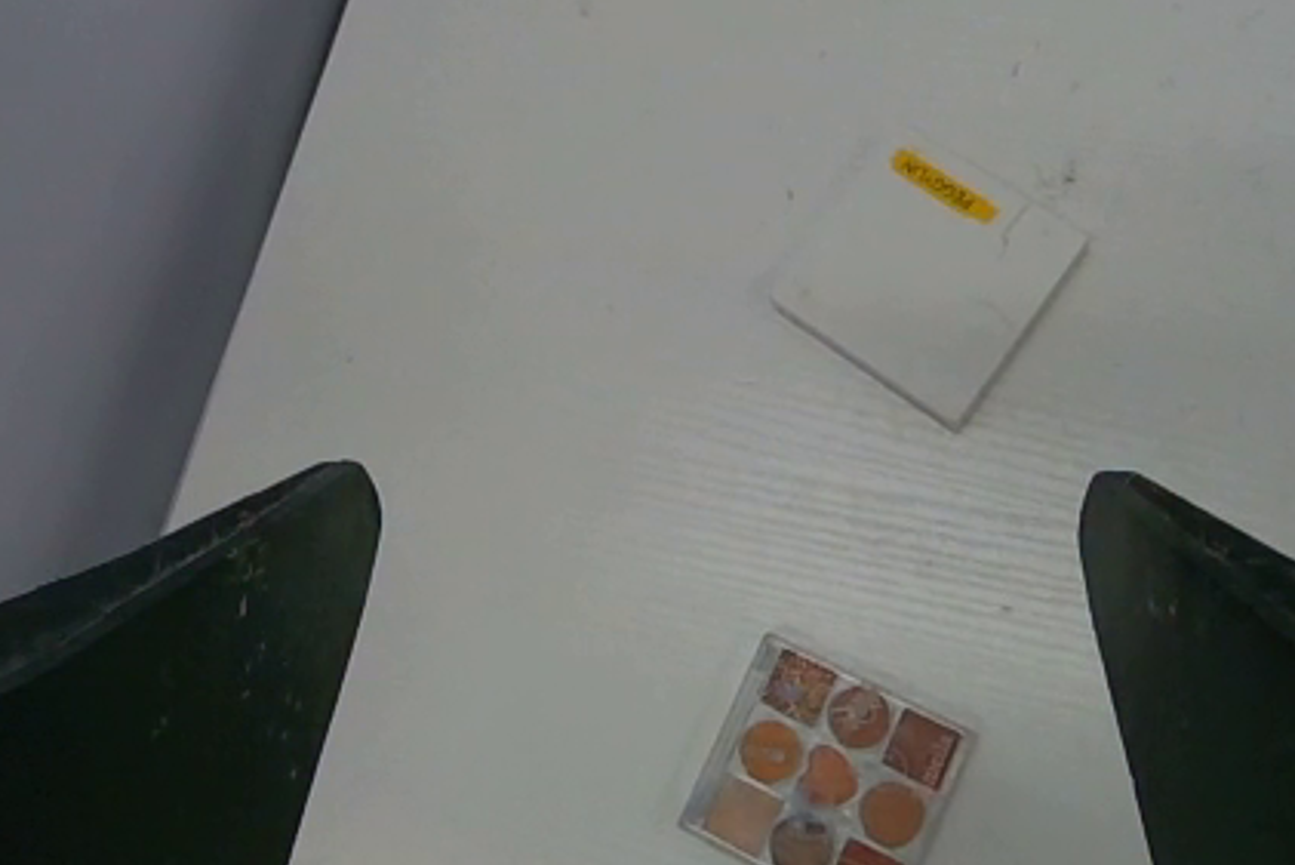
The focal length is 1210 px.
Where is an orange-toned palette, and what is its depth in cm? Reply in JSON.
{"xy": [828, 780], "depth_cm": 36.5}
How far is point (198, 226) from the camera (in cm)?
46.6
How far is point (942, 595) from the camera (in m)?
0.376
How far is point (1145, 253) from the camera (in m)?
0.394
